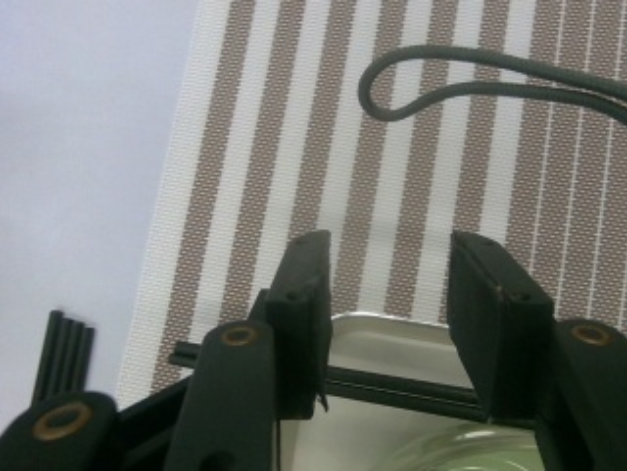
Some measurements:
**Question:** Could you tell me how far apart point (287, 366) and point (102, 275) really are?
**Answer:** 14.3 cm

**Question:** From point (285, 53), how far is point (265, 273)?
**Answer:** 9.7 cm

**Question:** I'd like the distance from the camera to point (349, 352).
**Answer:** 17.4 cm

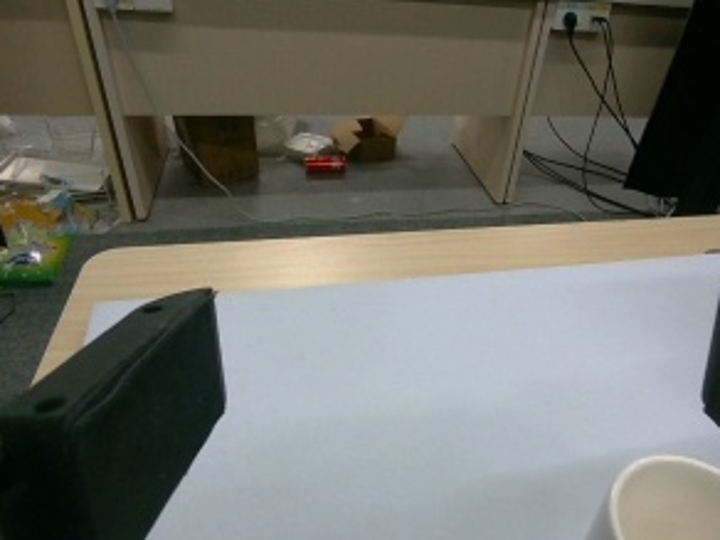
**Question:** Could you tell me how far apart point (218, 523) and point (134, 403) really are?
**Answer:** 20.3 cm

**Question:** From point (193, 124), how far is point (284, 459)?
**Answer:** 165.7 cm

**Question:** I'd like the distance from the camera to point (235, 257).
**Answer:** 43.9 cm

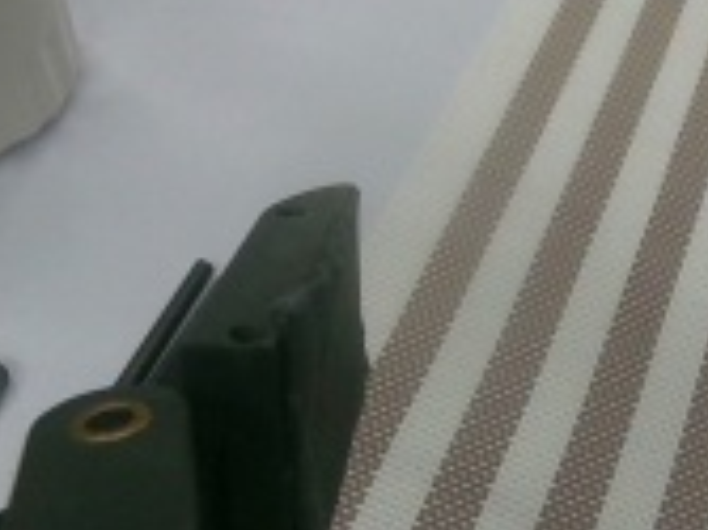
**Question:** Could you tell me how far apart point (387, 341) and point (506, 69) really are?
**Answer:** 8.8 cm

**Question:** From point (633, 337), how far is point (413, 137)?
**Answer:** 7.5 cm

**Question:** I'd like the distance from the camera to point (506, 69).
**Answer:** 24.9 cm

